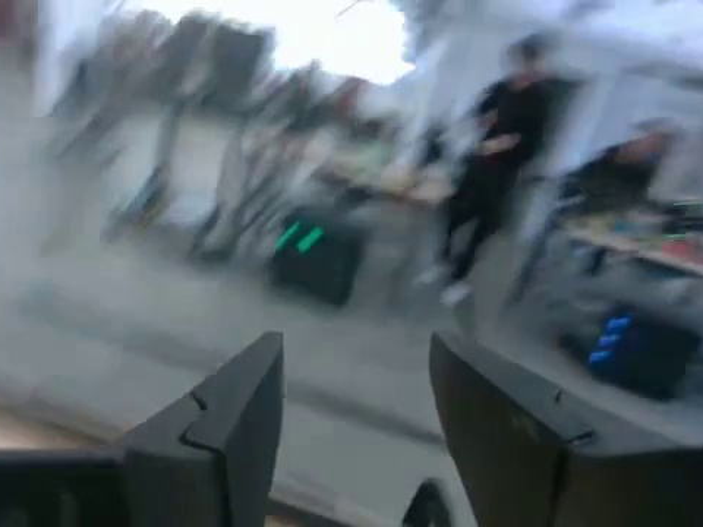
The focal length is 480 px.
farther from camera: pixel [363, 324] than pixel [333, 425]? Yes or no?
Yes.
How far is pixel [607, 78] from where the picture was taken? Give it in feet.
Around 10.2ft.
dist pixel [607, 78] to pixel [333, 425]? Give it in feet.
Estimated: 9.0ft.
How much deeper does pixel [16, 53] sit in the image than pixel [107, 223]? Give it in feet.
About 1.6ft.
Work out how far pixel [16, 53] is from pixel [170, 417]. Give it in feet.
I get 15.0ft.
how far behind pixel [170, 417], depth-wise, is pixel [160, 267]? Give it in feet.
8.5ft, approximately.
